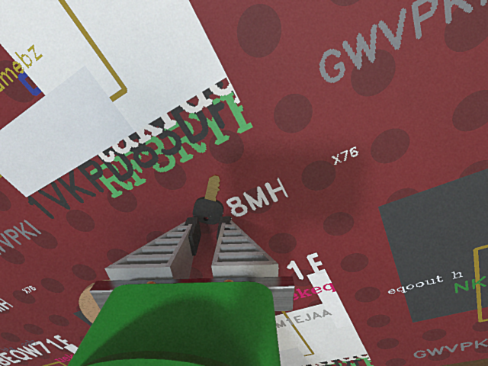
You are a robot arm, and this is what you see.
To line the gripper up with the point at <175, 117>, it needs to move 0.7 inches to the left.
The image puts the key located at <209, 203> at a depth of 5.9 inches.
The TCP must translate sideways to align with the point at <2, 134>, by 5.1 inches to the left.
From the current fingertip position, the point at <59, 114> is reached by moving 3.4 inches to the left, 2.7 inches up and 0.7 inches forward.
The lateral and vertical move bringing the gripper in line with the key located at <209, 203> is 0.1 inches to the left and 0.4 inches up.
